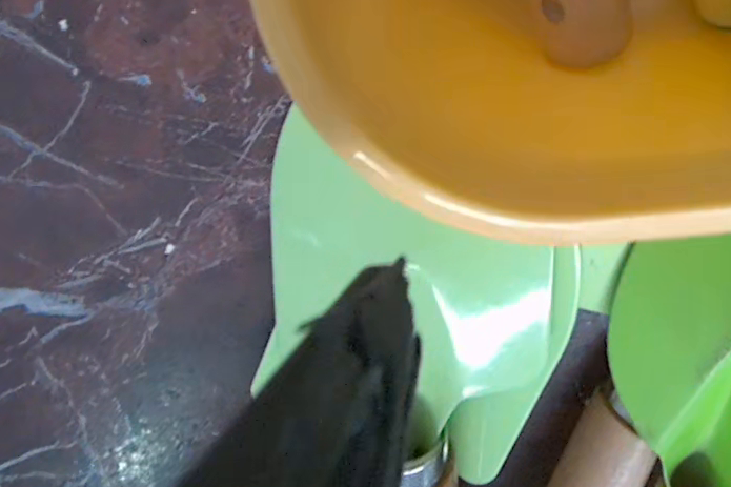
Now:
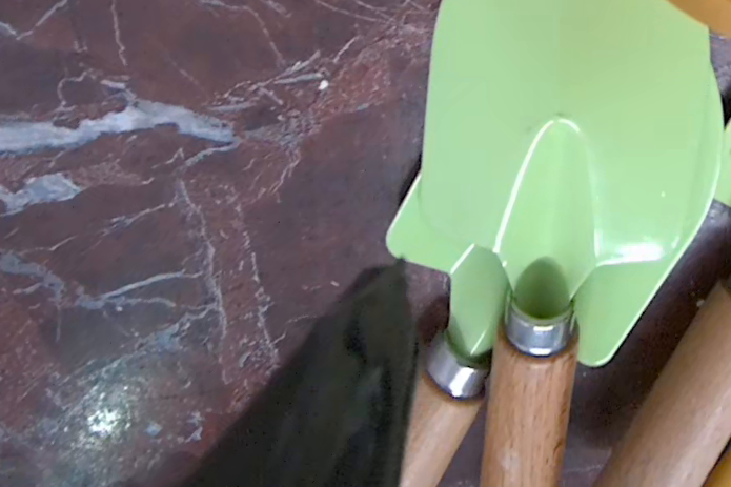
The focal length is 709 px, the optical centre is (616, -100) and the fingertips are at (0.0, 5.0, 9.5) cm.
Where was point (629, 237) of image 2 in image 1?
[491, 367]
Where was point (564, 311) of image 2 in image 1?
[435, 445]
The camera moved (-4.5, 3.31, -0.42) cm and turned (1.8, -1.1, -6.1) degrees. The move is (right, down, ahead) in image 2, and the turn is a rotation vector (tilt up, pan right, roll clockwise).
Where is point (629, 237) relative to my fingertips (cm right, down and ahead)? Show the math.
Match in image 1: (491, 367)
Lens distortion: small
Without the rotation = (491, 367) rotated by (-1.8, 1.1, 6.1) degrees = (452, 382)
Parallax in x = 452 - 629 = -177 px
Pixels from centre = 452 - 616 = -164 px
Depth = (focal length · move right - pixels from centre · move ahead) / parallax = (709 · (-4.5) - (-164) · (-0.42)) / (-177) = (-3190.5 - 68.88) / (-177) = -3259.38 / (-177) = 18.4 cm
Right of the camera ≈ 0.3 cm
Down from the camera ≈ 8.2 cm
Offset = (right, down, depth) - fingertips = (0.3, 8.2, 18.4) - (0.0, 5.0, 9.5) = (0.3, 3.2, 8.9) cm
Would closing now pinch that exact spot? no
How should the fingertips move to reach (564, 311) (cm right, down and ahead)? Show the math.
Match in image 1: (435, 445)
Lens distortion: small
Without the rotation = (435, 445) rotated by (-1.8, 1.1, 6.1) degrees = (386, 456)
Parallax in x = 386 - 564 = -178 px
Pixels from centre = 386 - 616 = -230 px
Depth = (focal length · move right - pixels from centre · move ahead) / parallax = (709 · (-4.5) - (-230) · (-0.42)) / (-178) = (-3190.5 - 96.6) / (-178) = -3287.1 / (-178) = 18.5 cm
Right of the camera ≈ -1.4 cm
Down from the camera ≈ 10.1 cm
Offset = (right, down, depth) - fingertips = (-1.4, 10.1, 18.5) - (0.0, 5.0, 9.5) = (-1.4, 5.1, 9.0) cm
Would closing now pinch that exact spot? no
